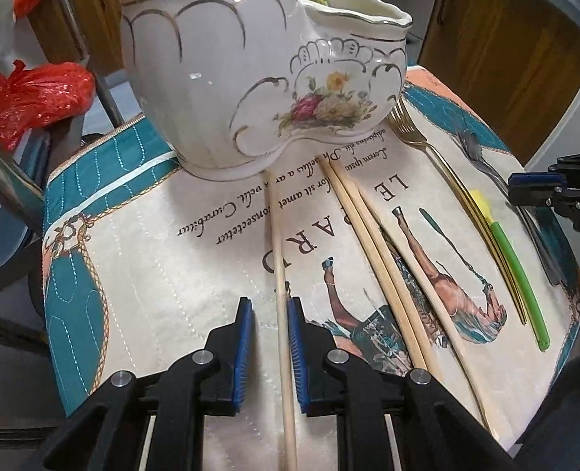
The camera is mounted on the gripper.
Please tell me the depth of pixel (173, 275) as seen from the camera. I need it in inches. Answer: about 5.1 inches
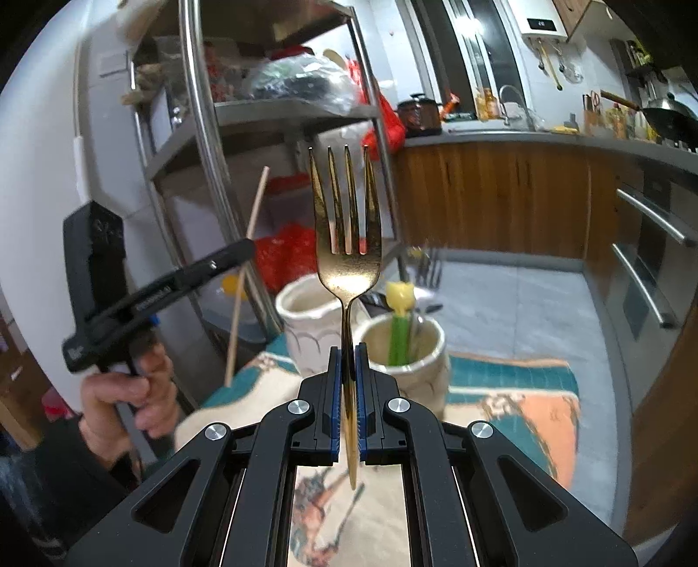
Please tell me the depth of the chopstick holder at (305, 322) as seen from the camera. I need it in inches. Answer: about 9.1 inches
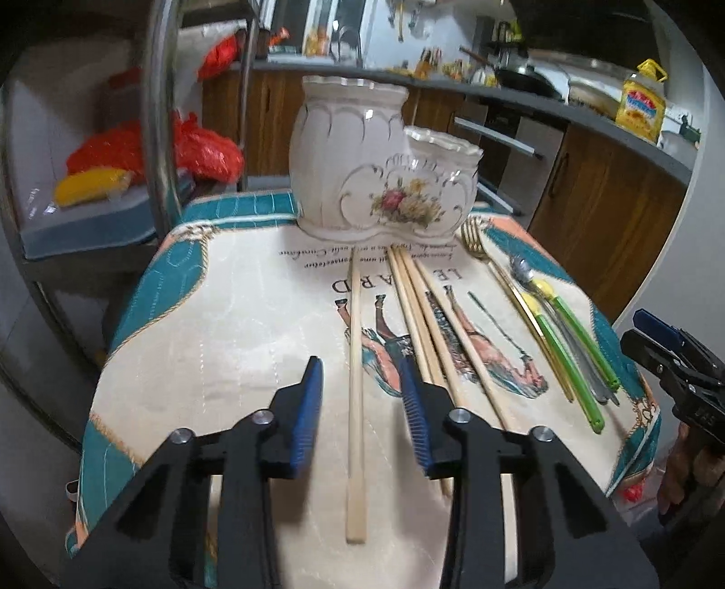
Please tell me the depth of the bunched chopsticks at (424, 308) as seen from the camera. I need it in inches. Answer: about 7.2 inches
